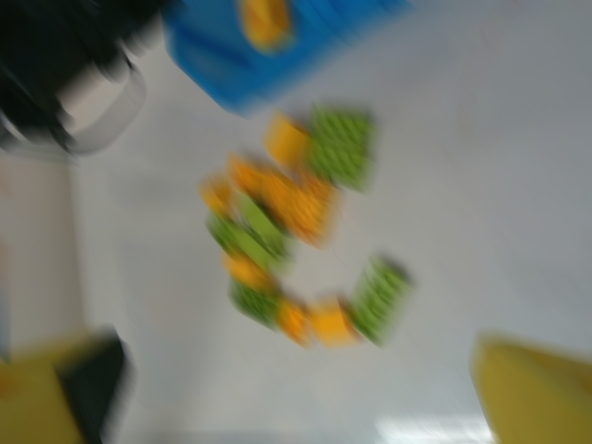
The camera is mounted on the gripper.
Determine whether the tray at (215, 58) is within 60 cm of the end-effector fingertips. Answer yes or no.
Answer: yes
